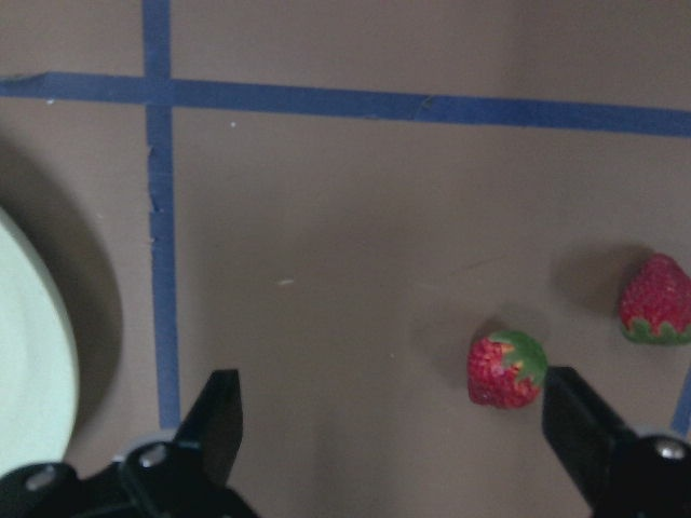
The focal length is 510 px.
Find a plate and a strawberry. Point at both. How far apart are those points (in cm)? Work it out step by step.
Plate: pixel (39, 375), depth ≈ 20.8 cm
Strawberry: pixel (507, 362), depth ≈ 20.1 cm
Gap across the image ≈ 19.2 cm
Depth gap = 20.8 - 20.1 = 0.7 cm
Straight-line distance = √(gap across the image² + depth gap²) = √(19.2² + 0.7²) = 19.2 cm
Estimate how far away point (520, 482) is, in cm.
24.8
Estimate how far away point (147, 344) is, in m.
0.22
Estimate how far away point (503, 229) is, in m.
0.20
